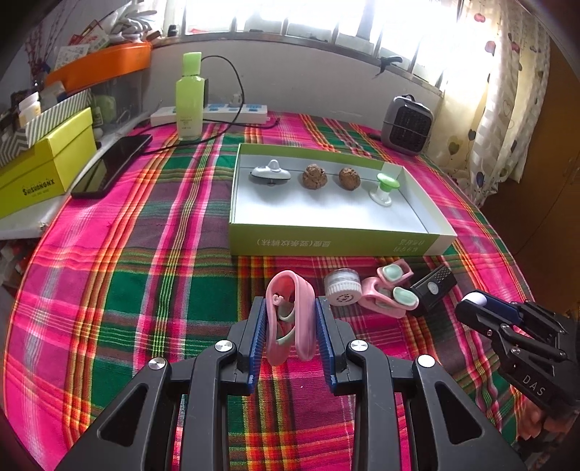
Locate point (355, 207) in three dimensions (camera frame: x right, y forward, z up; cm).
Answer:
(7.7, 25.4, 4.6)

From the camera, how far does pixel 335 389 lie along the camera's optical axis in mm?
65

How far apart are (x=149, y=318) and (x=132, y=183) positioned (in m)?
0.184

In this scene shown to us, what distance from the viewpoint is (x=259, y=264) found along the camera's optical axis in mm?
179

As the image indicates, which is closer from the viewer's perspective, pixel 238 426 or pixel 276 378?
pixel 238 426

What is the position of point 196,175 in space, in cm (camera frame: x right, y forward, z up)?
(-11.5, 25.0, 8.8)

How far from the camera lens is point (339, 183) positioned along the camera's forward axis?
28.2 cm

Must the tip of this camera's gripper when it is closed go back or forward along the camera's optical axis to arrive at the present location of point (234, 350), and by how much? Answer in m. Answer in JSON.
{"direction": "back", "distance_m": 0.055}

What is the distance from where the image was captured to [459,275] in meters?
0.211

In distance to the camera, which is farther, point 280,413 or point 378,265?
point 378,265

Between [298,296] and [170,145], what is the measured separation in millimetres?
333

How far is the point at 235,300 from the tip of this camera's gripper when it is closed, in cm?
4.7

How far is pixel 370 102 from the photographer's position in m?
0.559

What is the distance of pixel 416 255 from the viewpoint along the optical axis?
21.7 centimetres

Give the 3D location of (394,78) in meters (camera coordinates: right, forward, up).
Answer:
(0.330, 0.496, 0.526)

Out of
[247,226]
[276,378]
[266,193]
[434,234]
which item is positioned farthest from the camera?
[266,193]

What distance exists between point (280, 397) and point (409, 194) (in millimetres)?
297

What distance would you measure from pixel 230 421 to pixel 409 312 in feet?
0.536

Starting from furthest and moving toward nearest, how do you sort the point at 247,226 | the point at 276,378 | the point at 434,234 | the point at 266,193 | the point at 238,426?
the point at 266,193 → the point at 434,234 → the point at 247,226 → the point at 276,378 → the point at 238,426

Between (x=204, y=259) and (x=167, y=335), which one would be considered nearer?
(x=167, y=335)

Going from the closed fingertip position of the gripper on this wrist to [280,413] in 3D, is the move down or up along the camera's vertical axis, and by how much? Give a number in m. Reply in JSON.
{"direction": "down", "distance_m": 0.067}

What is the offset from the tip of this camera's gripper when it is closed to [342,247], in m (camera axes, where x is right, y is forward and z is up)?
(0.045, 0.056, 0.034)

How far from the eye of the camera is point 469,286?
0.666ft

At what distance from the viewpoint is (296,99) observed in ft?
1.772

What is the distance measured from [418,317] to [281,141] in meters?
0.323

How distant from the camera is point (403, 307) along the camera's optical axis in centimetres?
15.3

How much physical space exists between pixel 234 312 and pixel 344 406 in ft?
0.328
